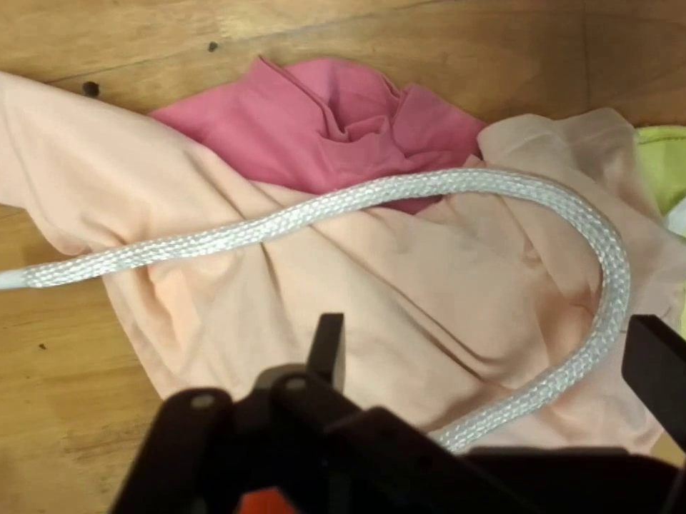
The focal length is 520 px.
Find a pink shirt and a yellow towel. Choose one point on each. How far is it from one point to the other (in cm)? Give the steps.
Pink shirt: at (329, 135), depth ≈ 28.5 cm
Yellow towel: at (664, 164), depth ≈ 31.8 cm
Offset across the image ≈ 20.0 cm
Depth offset = 31.8 - 28.5 = 3.3 cm
Total distance = √(offset across the image² + depth offset²) = √(20.0² + 3.3²) = 20.3 cm
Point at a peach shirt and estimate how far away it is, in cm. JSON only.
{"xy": [429, 293], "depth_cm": 28.5}
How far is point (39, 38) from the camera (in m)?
0.303
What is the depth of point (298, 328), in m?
0.293
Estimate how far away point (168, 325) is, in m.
0.329
